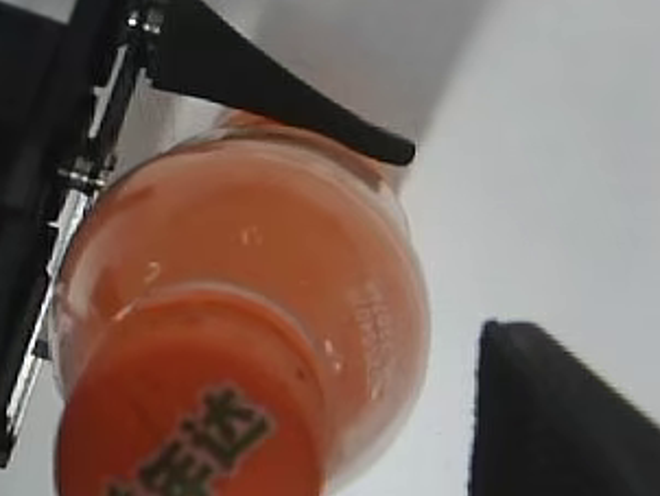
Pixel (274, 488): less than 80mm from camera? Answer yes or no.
No.
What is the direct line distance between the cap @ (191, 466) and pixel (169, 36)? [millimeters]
It comes to 152mm.
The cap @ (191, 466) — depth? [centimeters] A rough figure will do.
Close to 11cm.
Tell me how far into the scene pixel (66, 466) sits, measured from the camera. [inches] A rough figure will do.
Around 5in.
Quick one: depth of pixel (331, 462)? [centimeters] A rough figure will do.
It's 12cm away.
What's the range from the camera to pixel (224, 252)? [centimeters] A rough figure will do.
The depth is 14cm.
